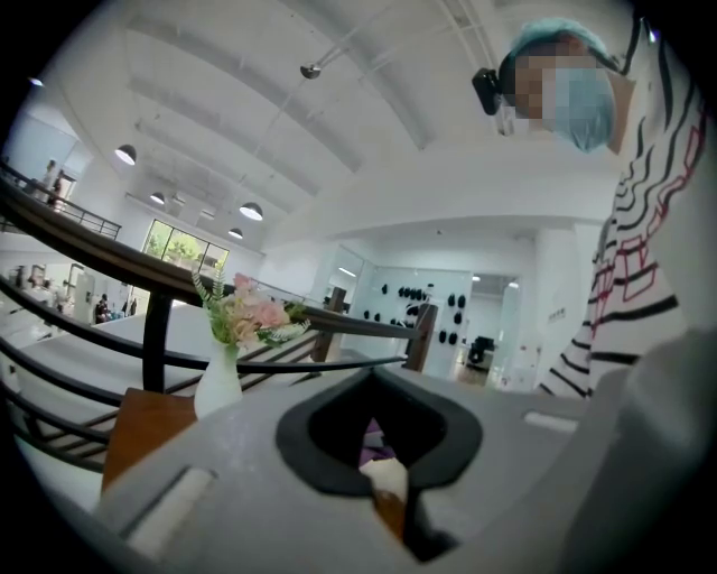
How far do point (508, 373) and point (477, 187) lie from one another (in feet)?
9.85

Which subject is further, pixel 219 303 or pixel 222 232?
pixel 222 232

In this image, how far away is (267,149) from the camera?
2.78 m

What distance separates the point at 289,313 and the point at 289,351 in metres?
2.10

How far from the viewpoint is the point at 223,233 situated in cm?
435.8

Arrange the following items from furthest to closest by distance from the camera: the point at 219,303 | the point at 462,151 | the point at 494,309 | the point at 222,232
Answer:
the point at 222,232, the point at 494,309, the point at 462,151, the point at 219,303

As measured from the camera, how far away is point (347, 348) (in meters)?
3.95

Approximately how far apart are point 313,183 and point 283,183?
2.552 ft

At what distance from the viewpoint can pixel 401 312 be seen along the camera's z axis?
12.720 feet

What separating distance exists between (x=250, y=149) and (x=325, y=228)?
2.61m

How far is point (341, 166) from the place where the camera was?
3110 mm

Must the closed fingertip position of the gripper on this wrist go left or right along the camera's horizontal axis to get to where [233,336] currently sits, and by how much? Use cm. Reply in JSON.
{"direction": "left", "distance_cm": 22.9}

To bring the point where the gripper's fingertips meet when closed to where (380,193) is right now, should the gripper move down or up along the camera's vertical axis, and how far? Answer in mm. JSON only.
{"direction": "up", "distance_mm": 1577}

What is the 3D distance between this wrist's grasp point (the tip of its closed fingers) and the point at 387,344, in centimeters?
360.1

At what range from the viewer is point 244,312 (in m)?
0.24

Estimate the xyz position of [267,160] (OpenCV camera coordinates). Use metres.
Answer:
(-2.239, -2.854, 2.981)

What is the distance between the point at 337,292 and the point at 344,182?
256.8 cm

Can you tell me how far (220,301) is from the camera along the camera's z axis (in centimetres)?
25.0

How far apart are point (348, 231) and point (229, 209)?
4.70m

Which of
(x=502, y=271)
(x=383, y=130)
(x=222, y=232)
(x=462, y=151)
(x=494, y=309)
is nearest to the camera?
(x=462, y=151)

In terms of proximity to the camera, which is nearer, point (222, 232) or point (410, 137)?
point (410, 137)

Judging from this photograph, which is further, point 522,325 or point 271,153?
point 271,153

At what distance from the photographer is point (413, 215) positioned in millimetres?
2010

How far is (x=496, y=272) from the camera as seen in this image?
282.1 centimetres

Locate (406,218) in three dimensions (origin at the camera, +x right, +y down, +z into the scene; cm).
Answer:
(51.7, -89.5, 207.7)

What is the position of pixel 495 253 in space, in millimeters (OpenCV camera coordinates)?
(2628, -671, 2920)

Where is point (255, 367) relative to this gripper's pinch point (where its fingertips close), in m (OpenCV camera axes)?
(-0.374, 0.214, 0.364)
